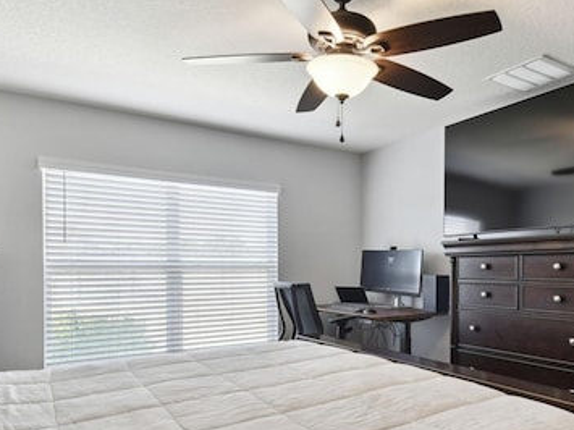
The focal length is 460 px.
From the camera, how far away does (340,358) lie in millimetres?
1884

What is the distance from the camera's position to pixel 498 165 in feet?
9.94

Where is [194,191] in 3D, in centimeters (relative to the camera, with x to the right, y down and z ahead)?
(-78, -18, 421)

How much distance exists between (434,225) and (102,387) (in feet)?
10.4

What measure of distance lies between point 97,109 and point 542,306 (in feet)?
11.4

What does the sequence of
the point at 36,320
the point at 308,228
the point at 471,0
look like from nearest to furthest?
1. the point at 471,0
2. the point at 36,320
3. the point at 308,228

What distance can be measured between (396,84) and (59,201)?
8.88ft

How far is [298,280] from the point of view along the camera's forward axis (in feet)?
14.9

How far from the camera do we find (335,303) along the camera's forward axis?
14.7ft

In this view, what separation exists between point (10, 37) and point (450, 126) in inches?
109

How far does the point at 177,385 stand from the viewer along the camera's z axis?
1.55m

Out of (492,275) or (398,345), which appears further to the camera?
(398,345)

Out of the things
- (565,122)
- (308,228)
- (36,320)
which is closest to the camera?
(565,122)

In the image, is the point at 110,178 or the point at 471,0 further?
the point at 110,178

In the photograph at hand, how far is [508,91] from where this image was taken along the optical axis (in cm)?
317

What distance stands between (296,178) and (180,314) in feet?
5.59

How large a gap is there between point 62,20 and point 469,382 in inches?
101

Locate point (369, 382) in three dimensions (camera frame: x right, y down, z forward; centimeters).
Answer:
(28, 57, 150)

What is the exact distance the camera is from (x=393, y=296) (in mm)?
4338

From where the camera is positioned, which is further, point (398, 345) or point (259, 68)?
point (398, 345)

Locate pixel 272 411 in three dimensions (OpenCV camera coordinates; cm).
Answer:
(-4, 56, 126)

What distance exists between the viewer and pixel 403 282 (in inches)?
157

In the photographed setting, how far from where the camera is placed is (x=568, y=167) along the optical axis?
2.60 metres
